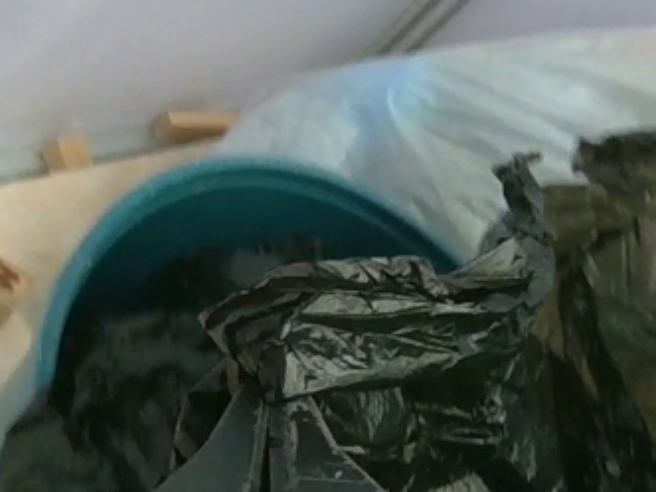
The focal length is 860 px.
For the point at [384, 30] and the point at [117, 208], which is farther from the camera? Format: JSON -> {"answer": "point at [384, 30]"}
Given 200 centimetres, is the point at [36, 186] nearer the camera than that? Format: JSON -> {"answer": true}
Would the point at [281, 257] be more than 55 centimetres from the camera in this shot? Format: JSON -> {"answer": false}
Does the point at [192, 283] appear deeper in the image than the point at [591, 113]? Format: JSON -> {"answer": false}
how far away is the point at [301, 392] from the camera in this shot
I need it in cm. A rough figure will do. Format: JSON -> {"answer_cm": 13}
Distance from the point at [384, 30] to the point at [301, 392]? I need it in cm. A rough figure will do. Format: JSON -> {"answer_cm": 78}
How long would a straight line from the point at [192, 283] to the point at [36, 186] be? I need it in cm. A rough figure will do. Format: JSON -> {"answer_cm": 29}
